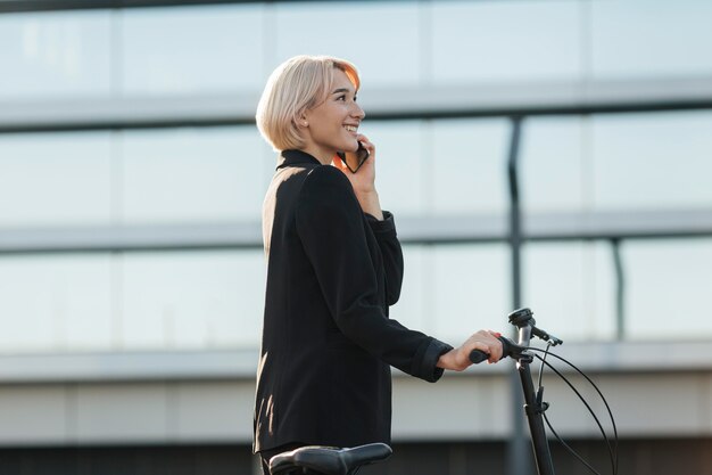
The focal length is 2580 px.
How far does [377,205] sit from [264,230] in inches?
20.6

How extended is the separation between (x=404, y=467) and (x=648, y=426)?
6.09ft

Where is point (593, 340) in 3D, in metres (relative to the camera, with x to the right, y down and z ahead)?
(1.79, 0.77, 19.48)

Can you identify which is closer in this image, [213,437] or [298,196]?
[298,196]

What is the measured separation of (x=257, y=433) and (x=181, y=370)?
15800 millimetres

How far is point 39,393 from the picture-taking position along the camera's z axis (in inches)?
813

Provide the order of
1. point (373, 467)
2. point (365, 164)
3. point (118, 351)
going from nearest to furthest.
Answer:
point (365, 164), point (373, 467), point (118, 351)

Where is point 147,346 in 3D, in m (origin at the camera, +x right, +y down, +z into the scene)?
(-1.69, 0.88, 20.89)

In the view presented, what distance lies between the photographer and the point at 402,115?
20312 millimetres

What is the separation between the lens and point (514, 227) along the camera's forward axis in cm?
1475

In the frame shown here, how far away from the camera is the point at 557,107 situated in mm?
19937

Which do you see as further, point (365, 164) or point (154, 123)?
point (154, 123)

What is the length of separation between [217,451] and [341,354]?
15.8 meters

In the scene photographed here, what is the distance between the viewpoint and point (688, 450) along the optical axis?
1897 centimetres

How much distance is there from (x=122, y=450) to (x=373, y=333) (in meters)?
15.7

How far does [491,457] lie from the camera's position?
762 inches

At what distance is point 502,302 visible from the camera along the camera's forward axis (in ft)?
65.7

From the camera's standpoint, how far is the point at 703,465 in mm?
18625

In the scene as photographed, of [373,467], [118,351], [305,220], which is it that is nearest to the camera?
[305,220]

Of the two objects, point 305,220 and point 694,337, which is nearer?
point 305,220

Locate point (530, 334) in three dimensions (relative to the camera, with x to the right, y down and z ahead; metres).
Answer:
(0.34, 0.19, 5.10)

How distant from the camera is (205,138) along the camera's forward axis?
69.1 ft

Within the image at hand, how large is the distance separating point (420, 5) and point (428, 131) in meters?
1.00
